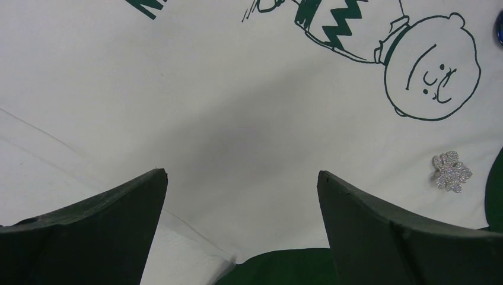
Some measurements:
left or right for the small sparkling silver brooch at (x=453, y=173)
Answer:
Right.
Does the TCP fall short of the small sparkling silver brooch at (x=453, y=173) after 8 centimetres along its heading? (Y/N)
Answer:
N
